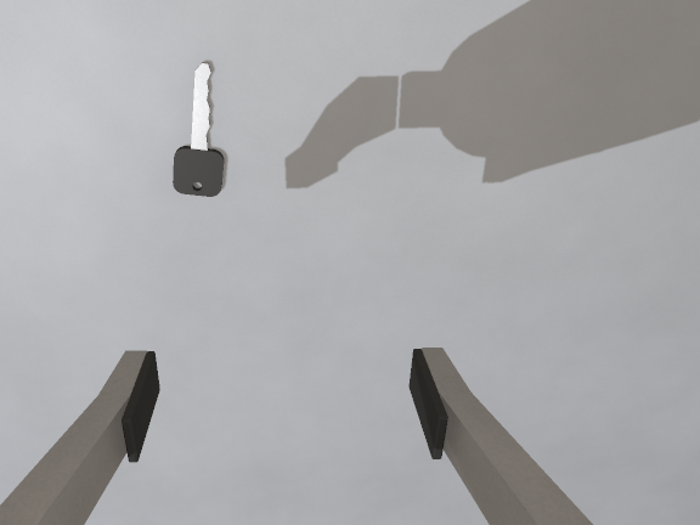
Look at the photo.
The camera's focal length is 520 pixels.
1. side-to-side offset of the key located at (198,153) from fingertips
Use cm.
left 3.4
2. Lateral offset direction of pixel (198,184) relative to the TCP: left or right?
left
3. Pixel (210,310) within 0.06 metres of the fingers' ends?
no
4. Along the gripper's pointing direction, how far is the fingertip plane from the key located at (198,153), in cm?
8.9
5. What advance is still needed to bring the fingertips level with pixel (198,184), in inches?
3.7
